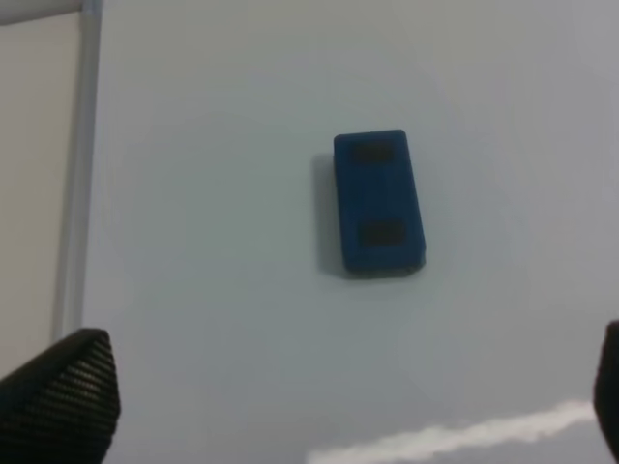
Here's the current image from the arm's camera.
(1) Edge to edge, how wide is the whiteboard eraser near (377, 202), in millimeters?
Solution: Something like 55 mm.
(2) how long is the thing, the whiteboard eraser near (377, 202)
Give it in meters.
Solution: 0.109 m, roughly.
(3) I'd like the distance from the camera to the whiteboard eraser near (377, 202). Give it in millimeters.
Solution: Around 403 mm.
